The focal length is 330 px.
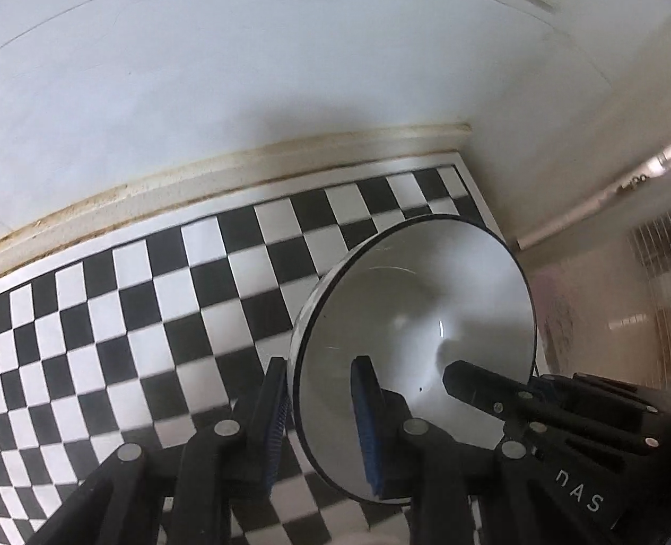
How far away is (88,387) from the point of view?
229 mm

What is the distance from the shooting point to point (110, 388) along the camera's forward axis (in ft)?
0.78

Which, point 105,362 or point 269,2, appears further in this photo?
point 105,362

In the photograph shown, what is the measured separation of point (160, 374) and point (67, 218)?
18.1 cm

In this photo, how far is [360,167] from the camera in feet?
1.20

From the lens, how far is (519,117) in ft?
1.16

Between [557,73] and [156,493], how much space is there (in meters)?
0.50

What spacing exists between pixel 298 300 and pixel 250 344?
0.205ft

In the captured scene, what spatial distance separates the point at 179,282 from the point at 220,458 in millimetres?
251

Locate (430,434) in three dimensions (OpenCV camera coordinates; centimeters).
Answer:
(2.5, 4.2, 7.4)

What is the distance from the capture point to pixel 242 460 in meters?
0.07

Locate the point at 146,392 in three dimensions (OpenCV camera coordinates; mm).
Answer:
(-173, 111, 246)

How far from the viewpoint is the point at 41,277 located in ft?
0.77

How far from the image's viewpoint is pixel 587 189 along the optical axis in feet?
1.00

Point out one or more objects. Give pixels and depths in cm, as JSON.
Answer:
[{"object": "black-and-white checkered mat", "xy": [103, 317], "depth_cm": 25.0}]

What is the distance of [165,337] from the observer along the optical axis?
10.46 inches

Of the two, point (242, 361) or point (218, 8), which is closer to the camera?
point (218, 8)

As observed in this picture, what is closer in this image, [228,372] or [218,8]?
[218,8]
